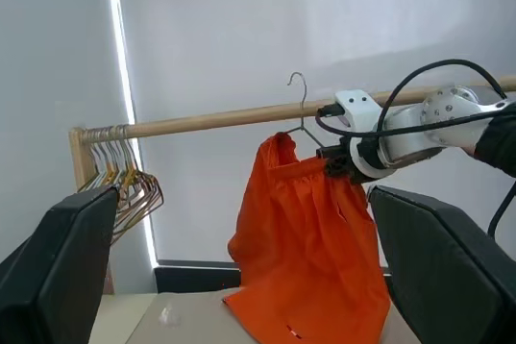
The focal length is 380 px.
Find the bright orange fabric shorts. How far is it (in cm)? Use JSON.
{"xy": [309, 256], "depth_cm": 57.3}
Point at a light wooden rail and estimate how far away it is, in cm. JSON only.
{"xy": [217, 122], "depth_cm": 70.6}
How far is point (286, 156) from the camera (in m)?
0.593
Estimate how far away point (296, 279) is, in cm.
58.8
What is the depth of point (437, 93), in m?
0.371
